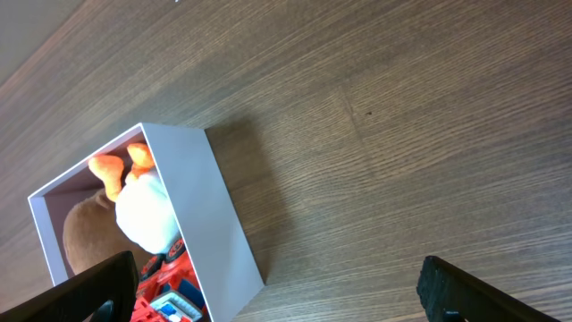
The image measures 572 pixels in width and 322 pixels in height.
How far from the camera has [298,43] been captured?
11.67 inches

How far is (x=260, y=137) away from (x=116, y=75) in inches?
9.23

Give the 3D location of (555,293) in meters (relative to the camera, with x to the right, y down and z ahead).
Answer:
(0.213, 0.105, 0.226)

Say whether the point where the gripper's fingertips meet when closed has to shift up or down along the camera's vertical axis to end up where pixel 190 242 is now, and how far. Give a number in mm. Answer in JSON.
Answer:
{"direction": "down", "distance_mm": 36}

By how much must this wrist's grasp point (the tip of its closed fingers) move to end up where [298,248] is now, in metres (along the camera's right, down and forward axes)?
(0.016, 0.057, 0.208)

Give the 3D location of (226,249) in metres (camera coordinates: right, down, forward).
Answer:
(-0.056, 0.089, 0.286)

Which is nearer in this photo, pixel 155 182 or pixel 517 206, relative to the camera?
pixel 517 206

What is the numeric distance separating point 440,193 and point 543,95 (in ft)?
0.354

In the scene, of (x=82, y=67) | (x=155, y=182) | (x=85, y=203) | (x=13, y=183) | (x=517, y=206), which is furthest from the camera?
(x=13, y=183)

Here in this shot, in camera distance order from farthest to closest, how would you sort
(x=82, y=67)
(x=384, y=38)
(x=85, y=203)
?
(x=82, y=67), (x=85, y=203), (x=384, y=38)

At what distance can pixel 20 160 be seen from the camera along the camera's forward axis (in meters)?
0.479

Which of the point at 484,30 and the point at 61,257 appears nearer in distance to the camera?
the point at 484,30

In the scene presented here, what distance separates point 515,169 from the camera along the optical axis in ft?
0.765

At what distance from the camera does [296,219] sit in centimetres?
30.3

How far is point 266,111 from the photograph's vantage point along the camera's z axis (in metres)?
0.312

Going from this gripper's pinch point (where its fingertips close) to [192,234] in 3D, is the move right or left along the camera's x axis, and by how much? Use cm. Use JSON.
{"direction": "left", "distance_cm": 7.9}

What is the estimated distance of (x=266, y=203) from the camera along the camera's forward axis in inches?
12.39

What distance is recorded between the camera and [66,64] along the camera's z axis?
0.430 meters

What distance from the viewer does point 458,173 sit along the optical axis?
0.248m

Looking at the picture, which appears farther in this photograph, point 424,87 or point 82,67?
point 82,67

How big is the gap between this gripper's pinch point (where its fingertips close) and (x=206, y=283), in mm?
176

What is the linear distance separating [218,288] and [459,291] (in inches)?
8.69

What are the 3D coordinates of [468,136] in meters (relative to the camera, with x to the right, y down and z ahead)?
(0.157, -0.020, 0.244)

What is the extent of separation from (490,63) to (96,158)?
1.207ft

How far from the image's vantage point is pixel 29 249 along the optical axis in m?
0.475

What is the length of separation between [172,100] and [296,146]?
0.172 m

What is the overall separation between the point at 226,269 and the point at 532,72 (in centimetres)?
30.8
